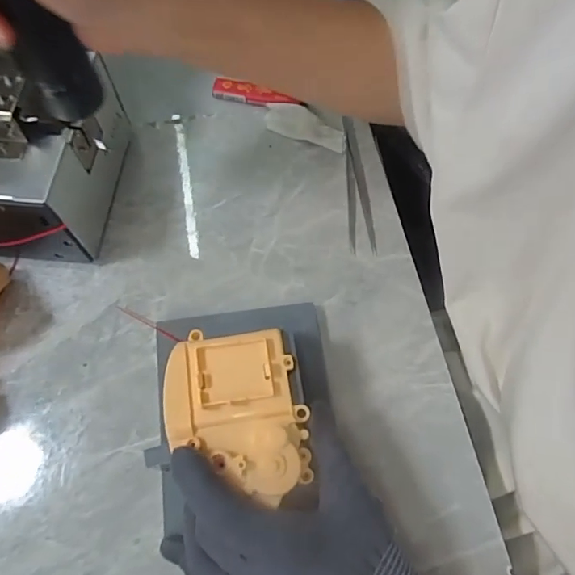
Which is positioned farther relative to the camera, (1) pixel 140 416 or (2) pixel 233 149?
(2) pixel 233 149

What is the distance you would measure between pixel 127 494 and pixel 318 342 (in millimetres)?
153

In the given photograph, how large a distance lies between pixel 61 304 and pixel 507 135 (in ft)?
0.996

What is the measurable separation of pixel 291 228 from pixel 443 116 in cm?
13.9

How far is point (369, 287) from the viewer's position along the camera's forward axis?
349mm

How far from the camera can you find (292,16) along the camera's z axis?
261 millimetres

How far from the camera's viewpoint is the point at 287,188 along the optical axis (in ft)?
1.250

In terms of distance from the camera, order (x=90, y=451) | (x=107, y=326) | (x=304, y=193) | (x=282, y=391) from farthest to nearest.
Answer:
(x=304, y=193)
(x=107, y=326)
(x=90, y=451)
(x=282, y=391)

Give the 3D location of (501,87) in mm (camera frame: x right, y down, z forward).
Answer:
(102, -96, 231)

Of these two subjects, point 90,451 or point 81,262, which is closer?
point 90,451

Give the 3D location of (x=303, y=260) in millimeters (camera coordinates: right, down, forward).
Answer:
(12, -20, 358)

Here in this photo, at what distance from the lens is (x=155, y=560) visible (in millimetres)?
282

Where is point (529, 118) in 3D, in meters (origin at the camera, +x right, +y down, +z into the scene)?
(0.115, -0.081, 0.230)

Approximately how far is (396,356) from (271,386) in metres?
0.108

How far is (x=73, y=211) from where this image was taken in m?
0.350

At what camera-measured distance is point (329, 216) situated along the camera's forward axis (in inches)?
14.65

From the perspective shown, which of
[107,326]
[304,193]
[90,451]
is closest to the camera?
[90,451]

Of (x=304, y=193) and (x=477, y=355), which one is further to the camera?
(x=304, y=193)

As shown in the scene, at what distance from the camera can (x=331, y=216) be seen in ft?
1.220

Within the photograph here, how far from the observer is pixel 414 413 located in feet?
1.039

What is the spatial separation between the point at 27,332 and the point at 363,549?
259 millimetres

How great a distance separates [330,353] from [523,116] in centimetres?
18.1

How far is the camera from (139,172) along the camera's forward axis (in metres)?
0.389
